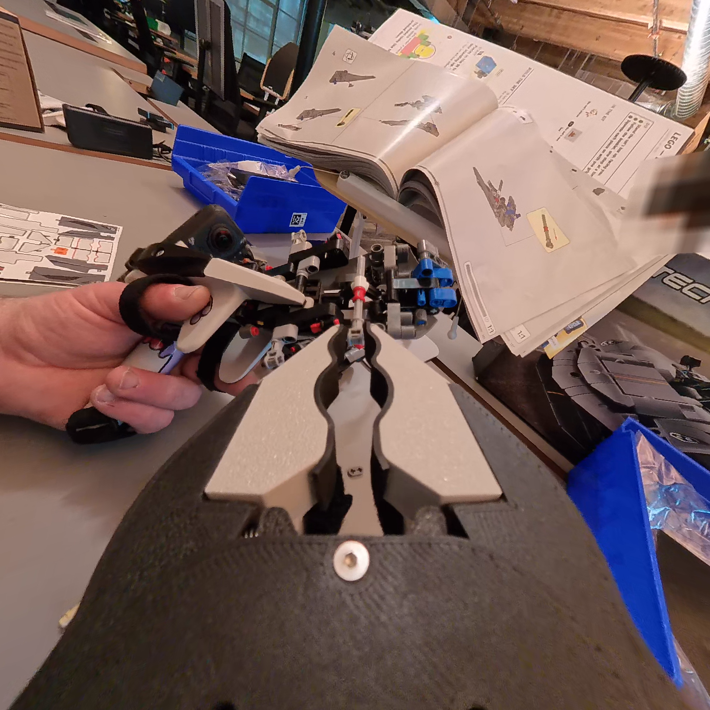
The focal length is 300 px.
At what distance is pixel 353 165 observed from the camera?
1.143ft

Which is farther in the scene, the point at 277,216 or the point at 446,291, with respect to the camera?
the point at 277,216

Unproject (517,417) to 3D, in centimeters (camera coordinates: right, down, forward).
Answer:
(24.4, 9.3, 44.6)

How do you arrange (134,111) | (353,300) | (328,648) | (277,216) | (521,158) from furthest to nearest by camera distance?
1. (134,111)
2. (277,216)
3. (521,158)
4. (353,300)
5. (328,648)

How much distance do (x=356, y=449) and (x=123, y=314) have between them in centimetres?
21.7

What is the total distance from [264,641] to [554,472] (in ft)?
1.483

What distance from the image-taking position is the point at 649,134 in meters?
0.353

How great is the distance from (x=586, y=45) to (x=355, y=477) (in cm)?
701.0

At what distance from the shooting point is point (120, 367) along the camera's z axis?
0.179 meters

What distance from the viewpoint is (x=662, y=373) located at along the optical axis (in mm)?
337

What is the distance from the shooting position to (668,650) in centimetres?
15.0

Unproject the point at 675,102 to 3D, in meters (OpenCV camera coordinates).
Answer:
(4.241, -3.344, 3.947)

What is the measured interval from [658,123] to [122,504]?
2.147 feet

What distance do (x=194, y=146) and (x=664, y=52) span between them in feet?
20.510

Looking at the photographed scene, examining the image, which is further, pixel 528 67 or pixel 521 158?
pixel 528 67

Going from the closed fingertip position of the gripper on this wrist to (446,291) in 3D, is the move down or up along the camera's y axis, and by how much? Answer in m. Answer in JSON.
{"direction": "up", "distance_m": 0.020}

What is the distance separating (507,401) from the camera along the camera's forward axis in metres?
0.450

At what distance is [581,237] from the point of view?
32.8cm

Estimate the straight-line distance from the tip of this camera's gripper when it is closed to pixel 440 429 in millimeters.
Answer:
84

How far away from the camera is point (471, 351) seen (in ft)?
1.804

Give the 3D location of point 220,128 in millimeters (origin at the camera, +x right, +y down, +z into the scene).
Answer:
(-1015, -1719, 2257)

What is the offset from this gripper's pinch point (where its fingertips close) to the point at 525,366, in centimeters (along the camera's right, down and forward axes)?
(24.3, 3.1, 27.3)

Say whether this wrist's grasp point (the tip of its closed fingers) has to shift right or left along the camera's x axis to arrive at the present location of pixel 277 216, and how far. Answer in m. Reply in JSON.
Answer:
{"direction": "left", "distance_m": 0.149}

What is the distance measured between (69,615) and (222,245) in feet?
0.854

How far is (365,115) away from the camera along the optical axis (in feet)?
1.184

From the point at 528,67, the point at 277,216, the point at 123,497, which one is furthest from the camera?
the point at 277,216

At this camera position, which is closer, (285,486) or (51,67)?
(285,486)
